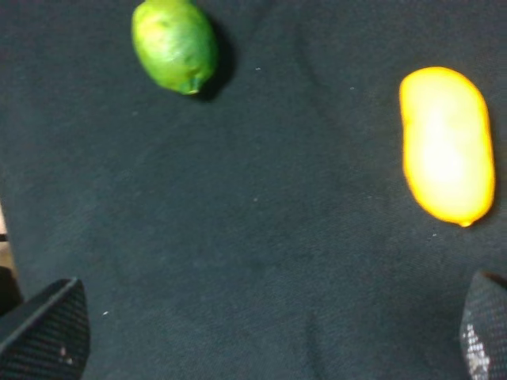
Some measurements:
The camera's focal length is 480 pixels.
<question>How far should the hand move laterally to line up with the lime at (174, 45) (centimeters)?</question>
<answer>left by 6.5</answer>
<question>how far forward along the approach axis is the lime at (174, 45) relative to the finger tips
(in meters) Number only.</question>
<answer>0.280</answer>
